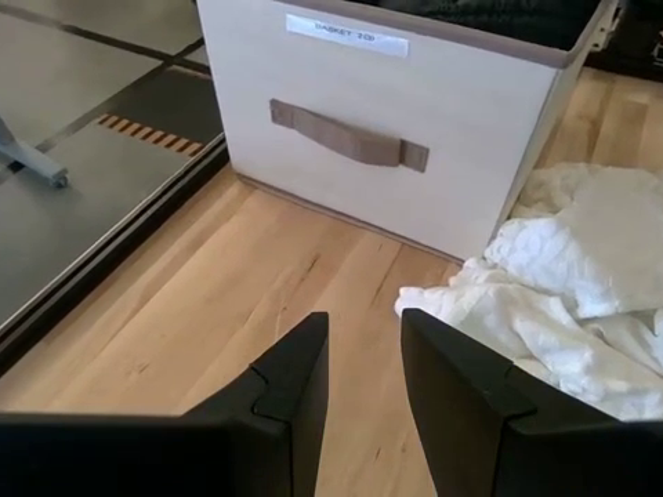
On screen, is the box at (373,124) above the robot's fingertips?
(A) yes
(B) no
(A) yes
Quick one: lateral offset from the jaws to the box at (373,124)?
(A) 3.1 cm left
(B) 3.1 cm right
(B) 3.1 cm right
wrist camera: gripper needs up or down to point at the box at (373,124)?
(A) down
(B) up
(B) up
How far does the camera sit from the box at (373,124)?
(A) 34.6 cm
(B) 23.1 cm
(A) 34.6 cm
